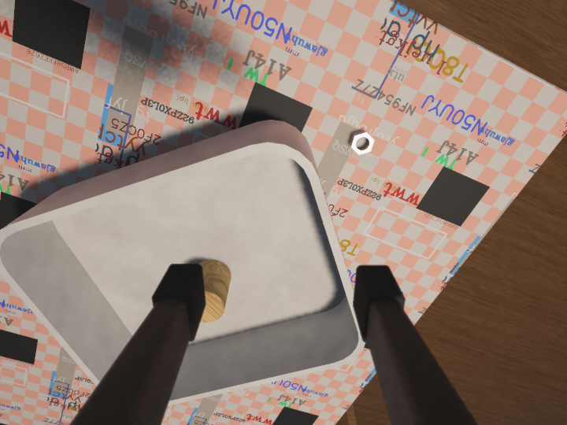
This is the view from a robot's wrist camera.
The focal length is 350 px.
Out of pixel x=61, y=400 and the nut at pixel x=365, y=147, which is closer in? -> nut at pixel x=365, y=147
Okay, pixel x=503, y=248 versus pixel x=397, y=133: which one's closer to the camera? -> pixel x=397, y=133
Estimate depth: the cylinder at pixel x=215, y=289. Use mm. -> 353
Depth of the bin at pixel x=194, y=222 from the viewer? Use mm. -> 373
